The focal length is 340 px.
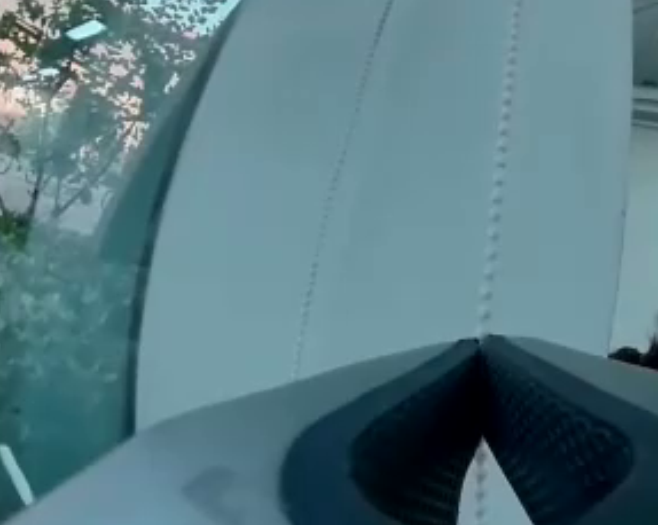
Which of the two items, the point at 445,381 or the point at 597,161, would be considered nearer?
the point at 445,381

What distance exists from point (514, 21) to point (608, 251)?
0.529 feet

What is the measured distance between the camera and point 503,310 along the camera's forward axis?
0.573 ft

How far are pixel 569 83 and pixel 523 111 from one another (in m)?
0.036

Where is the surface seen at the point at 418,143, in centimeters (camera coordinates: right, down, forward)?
(5.1, -7.2, 19.7)

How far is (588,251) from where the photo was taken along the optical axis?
15.1 cm

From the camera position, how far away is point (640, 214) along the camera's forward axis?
1711 millimetres

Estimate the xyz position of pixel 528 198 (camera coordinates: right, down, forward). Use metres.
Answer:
(0.107, -0.032, 0.166)

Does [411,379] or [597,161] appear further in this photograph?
[597,161]

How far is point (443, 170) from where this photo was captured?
0.189 meters

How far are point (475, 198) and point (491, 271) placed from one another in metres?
0.043

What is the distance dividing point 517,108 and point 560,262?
0.095m

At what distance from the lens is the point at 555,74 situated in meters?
0.154

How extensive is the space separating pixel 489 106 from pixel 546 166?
0.051m

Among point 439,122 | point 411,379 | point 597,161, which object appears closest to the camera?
point 411,379

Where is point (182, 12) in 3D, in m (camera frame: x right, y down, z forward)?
(-1.267, -1.761, 2.308)

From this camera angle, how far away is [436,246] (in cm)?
19.2

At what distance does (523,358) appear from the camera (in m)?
0.084

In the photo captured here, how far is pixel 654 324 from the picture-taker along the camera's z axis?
66.09 inches

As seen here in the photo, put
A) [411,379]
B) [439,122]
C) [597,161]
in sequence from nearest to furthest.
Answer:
[411,379] → [597,161] → [439,122]

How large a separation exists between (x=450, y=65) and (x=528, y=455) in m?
0.209

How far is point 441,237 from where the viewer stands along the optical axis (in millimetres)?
191
